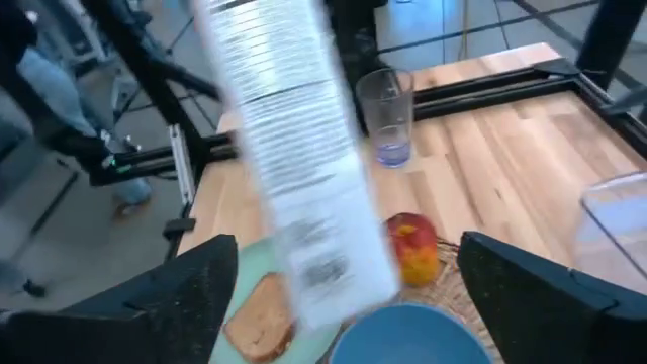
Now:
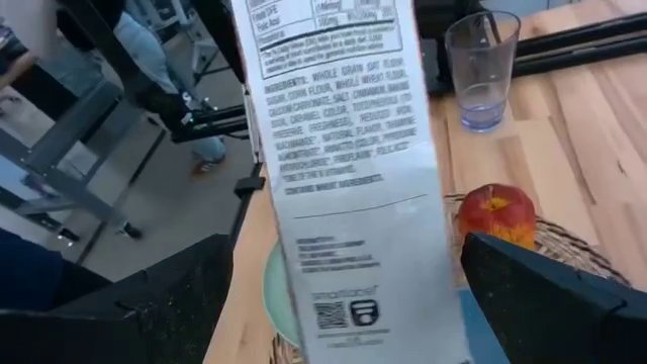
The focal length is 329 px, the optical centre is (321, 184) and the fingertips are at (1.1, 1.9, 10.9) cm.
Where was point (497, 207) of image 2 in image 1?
[406, 233]
